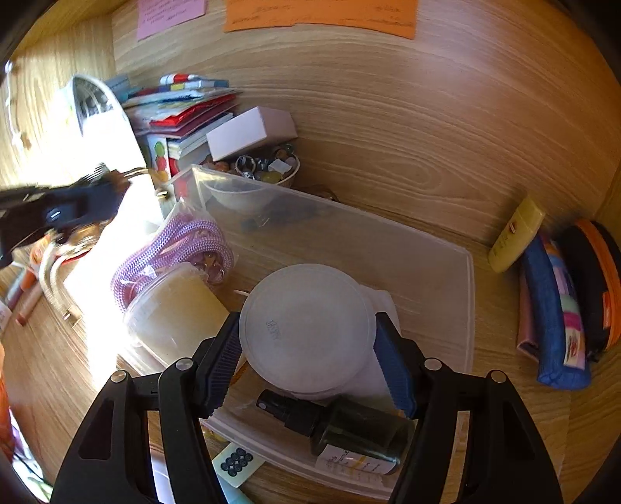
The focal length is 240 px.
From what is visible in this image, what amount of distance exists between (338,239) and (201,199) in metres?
0.146

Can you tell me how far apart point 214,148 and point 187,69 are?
0.155 m

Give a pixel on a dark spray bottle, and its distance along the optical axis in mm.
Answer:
[349, 430], 101 mm

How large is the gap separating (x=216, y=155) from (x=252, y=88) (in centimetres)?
9.7

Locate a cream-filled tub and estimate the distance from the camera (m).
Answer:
[174, 310], 0.109 m

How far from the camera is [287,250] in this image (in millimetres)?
229

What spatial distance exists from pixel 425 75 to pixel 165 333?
28.9cm

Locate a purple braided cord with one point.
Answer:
[174, 244]

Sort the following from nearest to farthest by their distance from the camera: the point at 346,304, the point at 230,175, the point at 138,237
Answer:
the point at 346,304
the point at 230,175
the point at 138,237

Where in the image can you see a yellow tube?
(516, 232)

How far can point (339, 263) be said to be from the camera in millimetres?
217

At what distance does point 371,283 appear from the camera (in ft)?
0.695

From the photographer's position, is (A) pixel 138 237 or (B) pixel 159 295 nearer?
(B) pixel 159 295

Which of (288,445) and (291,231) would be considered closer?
(288,445)

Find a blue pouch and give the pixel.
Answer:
[550,310]

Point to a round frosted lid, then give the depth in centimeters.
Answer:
(306, 325), 10.5 centimeters

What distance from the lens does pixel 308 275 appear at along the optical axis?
120 mm

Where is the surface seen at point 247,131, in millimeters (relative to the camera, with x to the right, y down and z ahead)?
(-55, -118, 195)

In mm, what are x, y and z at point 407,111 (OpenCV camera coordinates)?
(101, -148, 193)

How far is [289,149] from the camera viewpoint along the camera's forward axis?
0.835ft

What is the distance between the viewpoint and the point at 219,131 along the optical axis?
0.203 m

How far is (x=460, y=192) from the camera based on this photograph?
0.231 m

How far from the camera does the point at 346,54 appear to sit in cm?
16.9
